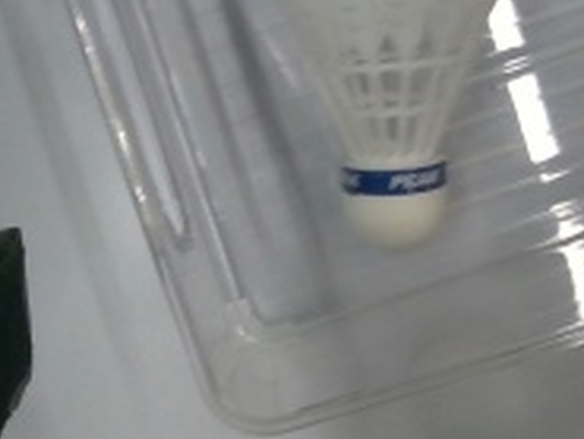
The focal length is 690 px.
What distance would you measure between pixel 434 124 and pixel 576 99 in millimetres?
59

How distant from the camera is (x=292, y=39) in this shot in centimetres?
19.2

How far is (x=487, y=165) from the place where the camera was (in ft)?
0.635

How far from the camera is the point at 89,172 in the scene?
0.193 meters

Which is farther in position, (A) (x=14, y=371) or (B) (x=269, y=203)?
(B) (x=269, y=203)

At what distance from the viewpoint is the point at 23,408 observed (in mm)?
194

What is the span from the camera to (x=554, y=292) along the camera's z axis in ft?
0.638

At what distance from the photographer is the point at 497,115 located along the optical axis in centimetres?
19.3

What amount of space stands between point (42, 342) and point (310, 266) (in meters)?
0.080

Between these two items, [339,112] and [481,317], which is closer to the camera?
[339,112]

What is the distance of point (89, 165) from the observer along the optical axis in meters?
0.193

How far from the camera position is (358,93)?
15.5cm

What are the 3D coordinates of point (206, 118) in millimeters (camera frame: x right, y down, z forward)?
(-24, -28, 193)

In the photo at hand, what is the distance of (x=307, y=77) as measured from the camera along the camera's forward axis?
0.631 feet

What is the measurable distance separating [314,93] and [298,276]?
5.1cm

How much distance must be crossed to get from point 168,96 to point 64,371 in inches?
3.32

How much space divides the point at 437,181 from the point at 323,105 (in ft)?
0.147

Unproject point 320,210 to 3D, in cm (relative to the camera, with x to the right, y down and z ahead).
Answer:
(0.8, -0.3, 19.3)

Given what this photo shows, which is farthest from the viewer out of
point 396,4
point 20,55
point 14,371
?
point 20,55

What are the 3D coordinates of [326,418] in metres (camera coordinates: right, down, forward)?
(0.010, 0.056, 0.195)

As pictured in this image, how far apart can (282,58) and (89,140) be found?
59 millimetres

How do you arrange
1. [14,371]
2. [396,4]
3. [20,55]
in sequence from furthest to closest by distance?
[20,55]
[396,4]
[14,371]

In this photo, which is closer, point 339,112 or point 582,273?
point 339,112
